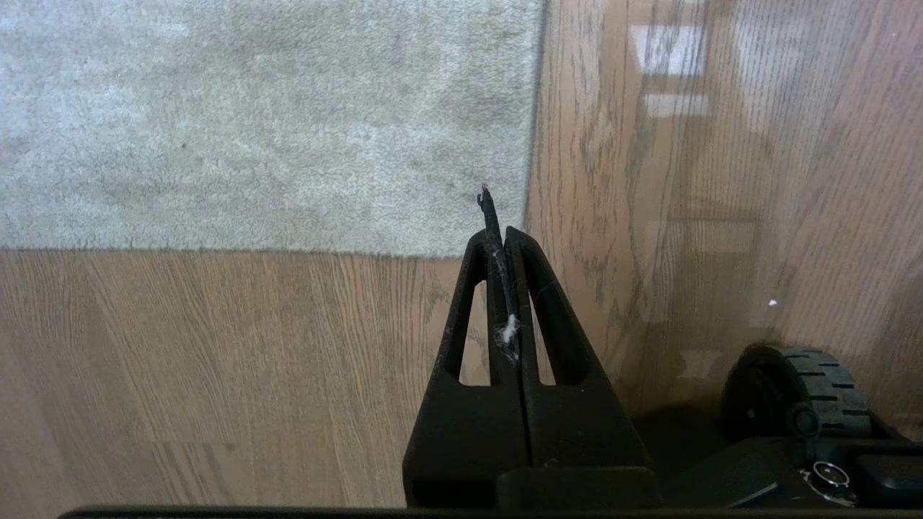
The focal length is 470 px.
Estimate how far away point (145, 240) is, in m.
0.503
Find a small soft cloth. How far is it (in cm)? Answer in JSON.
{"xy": [299, 125], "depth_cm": 44.4}
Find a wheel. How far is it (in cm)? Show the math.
Position in the image: (783, 375)
Edges: (723, 392), (858, 389)
Apparent span = √((858 - 723)² + (392 - 389)²) = 135 px
True span ≈ 13.7 cm
Distance from the camera = focal length × true span / apparent span = 470 × 13.7 / 135 = 47.7 cm
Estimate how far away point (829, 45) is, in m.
0.413
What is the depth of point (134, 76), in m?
0.434
